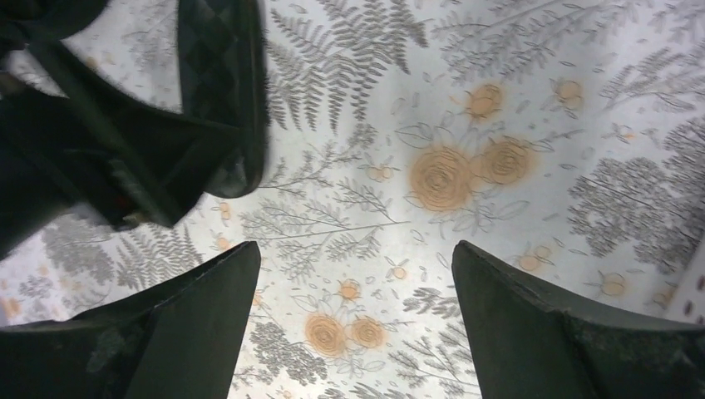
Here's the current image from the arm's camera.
Input: To get my fingers lined up with the cloth located at (488, 122), which way and how far do I move sideways (centimetres)? No need to be exact.
Output: 8 cm to the right
Input: How far forward, along the gripper's axis, is the cloth located at (488, 122) from the tips of the jaws (centimetres)? No need to be exact.
Output: 10 cm
